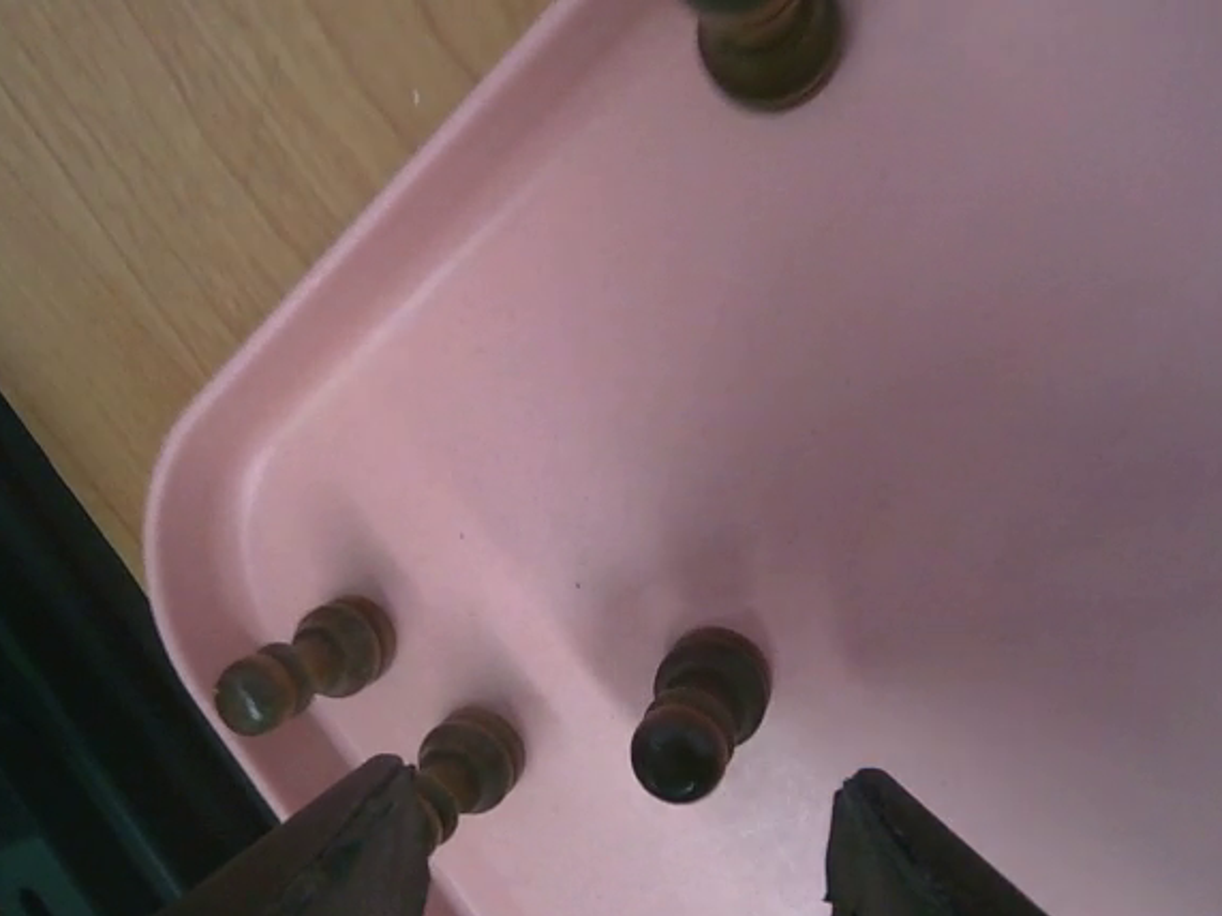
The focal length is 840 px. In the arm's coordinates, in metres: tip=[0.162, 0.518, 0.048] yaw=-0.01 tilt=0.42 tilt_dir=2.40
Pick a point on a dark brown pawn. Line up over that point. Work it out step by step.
Dark brown pawn: pixel (339, 651)
Going straight down, the gripper lands at: (636, 804)
Offset right in the image ~ -0.051 m
Offset up in the image ~ 0.007 m
Image right, in the arm's axes = (cos(yaw), sin(yaw)) = (cos(-0.01), sin(-0.01)) = (1.000, -0.010)
Image up, in the arm's axes = (-sin(yaw), cos(yaw)) = (0.010, 1.000)
Move = offset right * image right + offset up * image up = -0.051 * (1.000, -0.010) + 0.007 * (0.010, 1.000) = (-0.051, 0.008) m
Target = tip + move = (0.162, 0.518) + (-0.051, 0.008) = (0.111, 0.526) m
Distance to move = sqrt((-0.051)**2 + 0.008**2) = 0.052 m
Already lined up (within 0.02 m)? 0.052 >= 0.02, so no
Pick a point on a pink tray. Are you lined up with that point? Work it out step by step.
Pink tray: pixel (906, 379)
Going straight down, the gripper lands at: (636, 804)
Offset right in the image ~ 0.026 m
Offset up in the image ~ 0.048 m
Image right, in the arm's axes = (cos(yaw), sin(yaw)) = (cos(-0.01), sin(-0.01)) = (1.000, -0.010)
Image up, in the arm's axes = (-sin(yaw), cos(yaw)) = (0.010, 1.000)
Move = offset right * image right + offset up * image up = 0.026 * (1.000, -0.010) + 0.048 * (0.010, 1.000) = (0.026, 0.048) m
Target = tip + move = (0.162, 0.518) + (0.026, 0.048) = (0.188, 0.566) m
Distance to move = sqrt(0.026**2 + 0.048**2) = 0.055 m
Lined up (within 0.02 m)? 0.055 >= 0.02, so no
